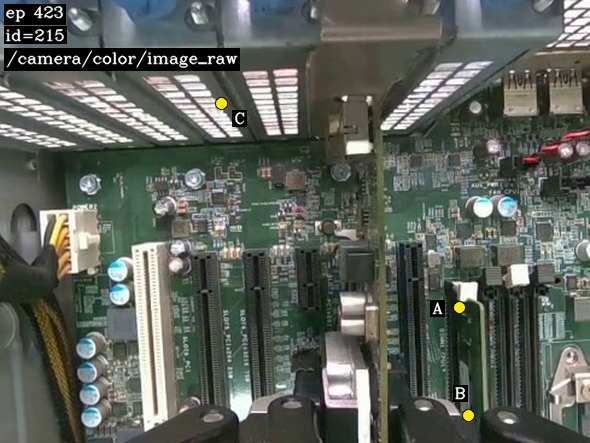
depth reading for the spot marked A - 18.0 centimeters
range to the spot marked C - 12.5 centimeters
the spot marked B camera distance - 17.8 centimeters
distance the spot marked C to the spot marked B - 14.6 centimeters
